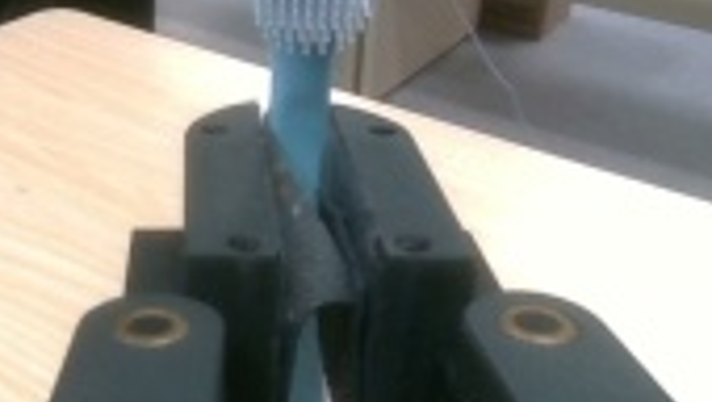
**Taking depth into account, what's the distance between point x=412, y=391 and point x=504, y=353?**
13 mm

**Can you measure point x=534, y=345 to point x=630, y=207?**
437 mm

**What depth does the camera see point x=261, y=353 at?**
78 mm

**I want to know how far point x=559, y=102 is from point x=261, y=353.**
2070 mm

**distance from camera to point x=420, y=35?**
2056 mm

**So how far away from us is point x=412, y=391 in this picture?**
80 mm

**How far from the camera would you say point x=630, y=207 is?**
491 mm

